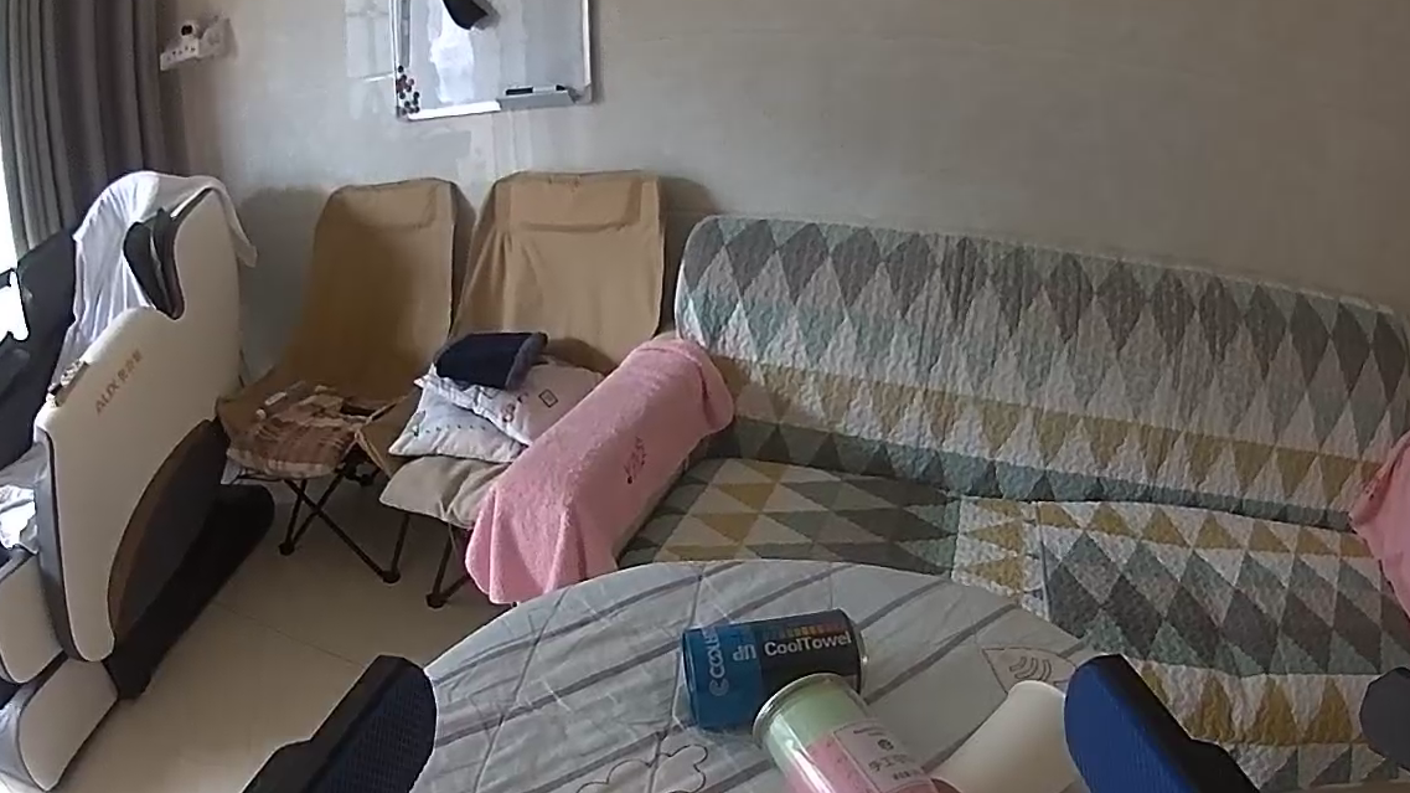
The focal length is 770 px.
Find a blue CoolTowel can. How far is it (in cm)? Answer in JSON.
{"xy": [771, 664], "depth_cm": 46.2}
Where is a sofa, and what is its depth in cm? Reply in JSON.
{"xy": [1036, 420], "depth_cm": 137.7}
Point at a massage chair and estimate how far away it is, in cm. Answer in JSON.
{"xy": [93, 469], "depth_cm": 113.8}
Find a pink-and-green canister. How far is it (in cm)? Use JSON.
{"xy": [868, 792], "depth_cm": 36.1}
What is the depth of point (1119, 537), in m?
1.26
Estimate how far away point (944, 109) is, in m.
1.41
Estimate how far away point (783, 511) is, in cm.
136.3
